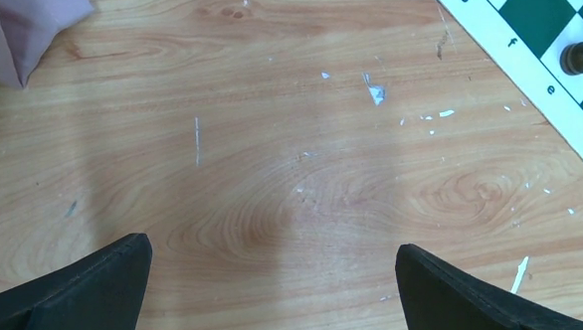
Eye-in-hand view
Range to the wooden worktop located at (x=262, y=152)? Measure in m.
Approximately 0.211m.

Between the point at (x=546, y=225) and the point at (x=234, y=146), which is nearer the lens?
The point at (x=234, y=146).

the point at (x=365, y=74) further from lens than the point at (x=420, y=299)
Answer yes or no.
Yes.

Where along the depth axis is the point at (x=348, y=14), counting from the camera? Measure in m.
Approximately 0.223m.

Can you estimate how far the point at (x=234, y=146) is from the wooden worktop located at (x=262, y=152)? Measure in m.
Approximately 0.014m.

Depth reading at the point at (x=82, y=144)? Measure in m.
Approximately 0.190m.

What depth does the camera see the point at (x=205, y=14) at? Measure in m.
Approximately 0.205m.

